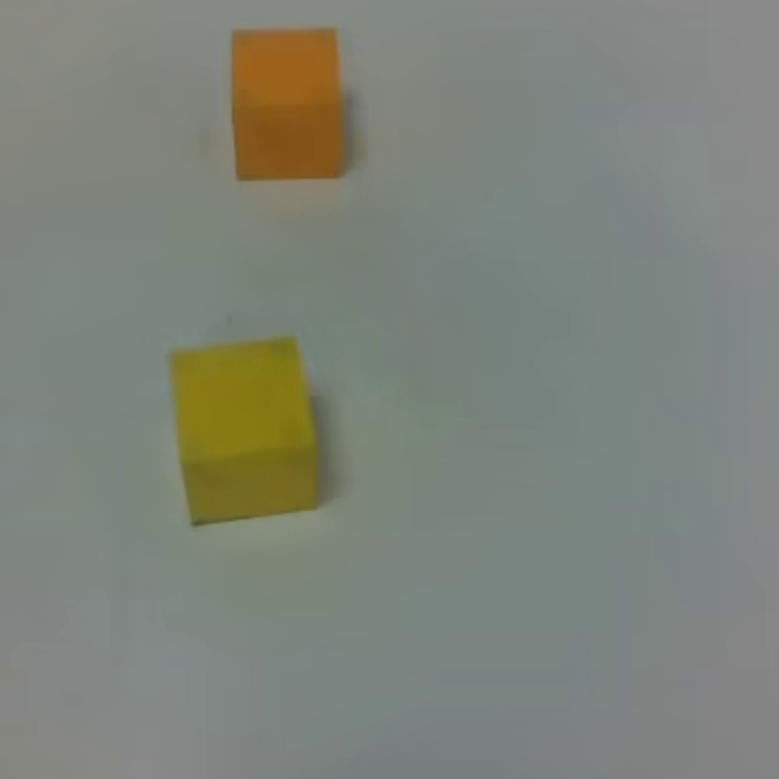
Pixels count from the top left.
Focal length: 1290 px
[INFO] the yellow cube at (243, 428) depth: 15.0 in
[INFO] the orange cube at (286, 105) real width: 1.6 in
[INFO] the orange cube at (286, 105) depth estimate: 18.5 in
